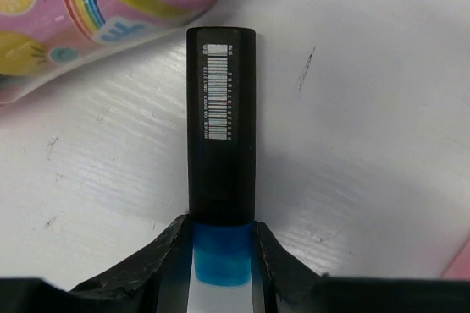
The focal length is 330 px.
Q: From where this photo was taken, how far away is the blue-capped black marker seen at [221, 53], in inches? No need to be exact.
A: 5 inches.
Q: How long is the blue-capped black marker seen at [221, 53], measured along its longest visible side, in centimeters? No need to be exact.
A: 10 centimeters.
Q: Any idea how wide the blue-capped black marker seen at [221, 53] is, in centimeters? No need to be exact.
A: 3 centimeters.
